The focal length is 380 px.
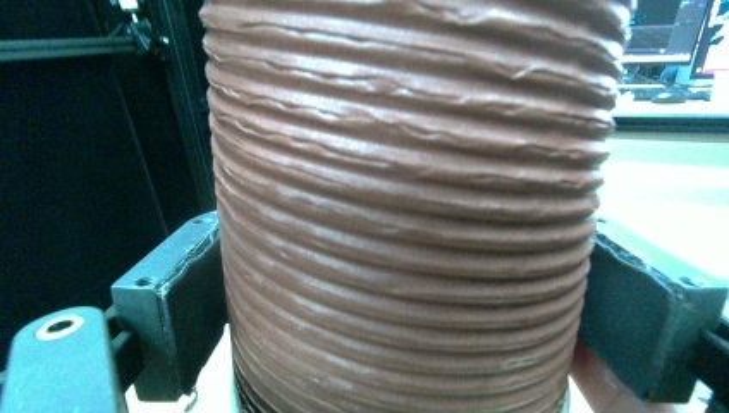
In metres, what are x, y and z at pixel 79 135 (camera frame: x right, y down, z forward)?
(-0.711, -0.178, 0.931)

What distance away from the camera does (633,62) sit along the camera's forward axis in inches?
55.86

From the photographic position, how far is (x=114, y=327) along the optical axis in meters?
0.065

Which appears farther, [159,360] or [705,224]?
[705,224]

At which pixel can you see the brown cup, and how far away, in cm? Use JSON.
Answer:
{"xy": [404, 214], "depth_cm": 5.2}

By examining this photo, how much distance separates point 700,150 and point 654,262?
1.495 meters

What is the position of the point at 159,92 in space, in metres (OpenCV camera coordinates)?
(-0.621, -0.346, 1.129)

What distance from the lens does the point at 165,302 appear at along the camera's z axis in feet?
0.211

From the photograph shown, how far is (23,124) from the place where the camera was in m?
0.809

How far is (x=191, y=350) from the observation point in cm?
7.3

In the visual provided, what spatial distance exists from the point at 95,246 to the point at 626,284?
1.223 meters

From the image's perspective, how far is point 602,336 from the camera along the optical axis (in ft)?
0.251

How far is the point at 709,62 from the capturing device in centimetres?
134.2

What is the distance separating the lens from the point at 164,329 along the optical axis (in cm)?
6.6

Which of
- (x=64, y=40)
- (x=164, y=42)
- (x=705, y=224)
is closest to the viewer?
(x=64, y=40)

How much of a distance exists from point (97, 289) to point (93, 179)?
30.8 centimetres

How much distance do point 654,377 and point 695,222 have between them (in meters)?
1.575

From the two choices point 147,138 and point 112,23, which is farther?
point 147,138
